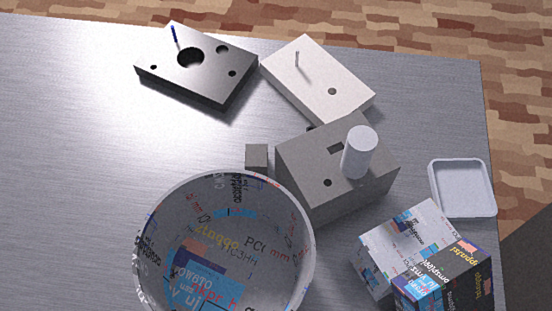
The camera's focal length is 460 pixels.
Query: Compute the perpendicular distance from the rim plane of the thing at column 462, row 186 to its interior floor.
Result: Approx. 8 mm.
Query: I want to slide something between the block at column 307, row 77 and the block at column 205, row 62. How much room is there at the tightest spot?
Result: Approx. 8 mm.
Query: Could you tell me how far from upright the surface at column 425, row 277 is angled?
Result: Approx. 55 deg.
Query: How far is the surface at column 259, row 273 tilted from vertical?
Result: Approx. 90 deg.
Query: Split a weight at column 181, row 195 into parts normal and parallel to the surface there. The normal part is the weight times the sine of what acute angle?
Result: Approx. 5 deg.
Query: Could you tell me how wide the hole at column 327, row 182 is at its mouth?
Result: Approx. 9 mm.
